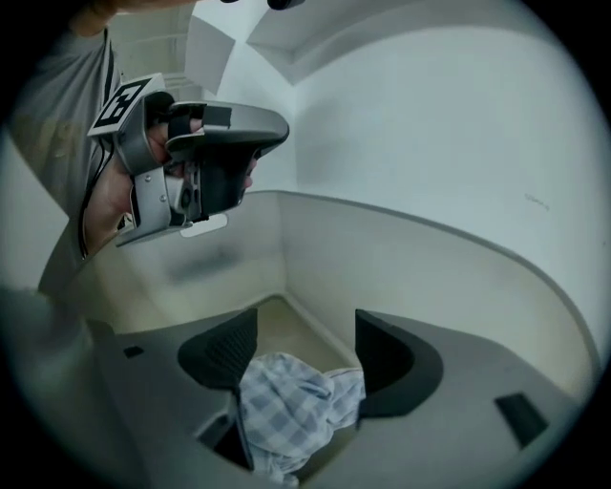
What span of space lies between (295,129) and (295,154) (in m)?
0.082

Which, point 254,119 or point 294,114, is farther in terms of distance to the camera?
point 294,114

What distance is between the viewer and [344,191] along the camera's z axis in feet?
1.148

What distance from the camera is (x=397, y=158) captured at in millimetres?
223

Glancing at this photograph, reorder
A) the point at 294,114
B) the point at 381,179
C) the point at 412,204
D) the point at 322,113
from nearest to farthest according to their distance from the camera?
the point at 412,204
the point at 381,179
the point at 322,113
the point at 294,114

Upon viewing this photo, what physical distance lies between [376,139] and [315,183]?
0.706ft

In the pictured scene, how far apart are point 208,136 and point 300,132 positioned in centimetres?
40.0

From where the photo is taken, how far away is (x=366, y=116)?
0.231 meters

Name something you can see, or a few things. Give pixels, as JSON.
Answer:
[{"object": "checked cloth", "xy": [287, 412]}]

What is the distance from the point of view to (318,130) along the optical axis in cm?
33.7

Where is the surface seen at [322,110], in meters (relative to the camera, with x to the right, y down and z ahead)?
(0.041, -0.345, 0.300)

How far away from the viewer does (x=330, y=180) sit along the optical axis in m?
0.372

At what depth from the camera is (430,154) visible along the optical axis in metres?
0.176

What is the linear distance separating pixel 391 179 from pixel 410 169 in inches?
1.58

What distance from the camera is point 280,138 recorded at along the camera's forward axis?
0.120 meters

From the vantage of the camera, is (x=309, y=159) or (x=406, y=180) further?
(x=309, y=159)

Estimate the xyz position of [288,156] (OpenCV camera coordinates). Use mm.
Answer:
(-55, -268, 411)

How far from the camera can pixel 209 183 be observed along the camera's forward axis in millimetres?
125
